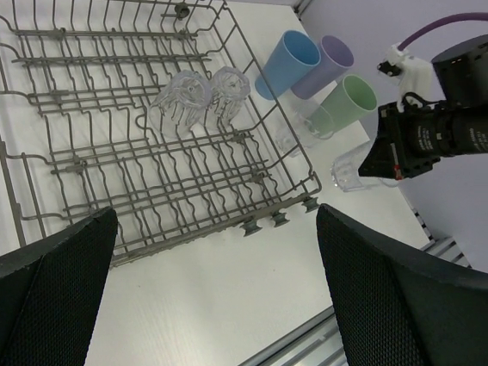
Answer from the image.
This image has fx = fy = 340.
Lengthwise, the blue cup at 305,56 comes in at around 14 centimeters.
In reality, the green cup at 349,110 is 7 centimeters wide.
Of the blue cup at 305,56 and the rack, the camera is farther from the blue cup.
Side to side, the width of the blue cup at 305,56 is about 7 centimeters.
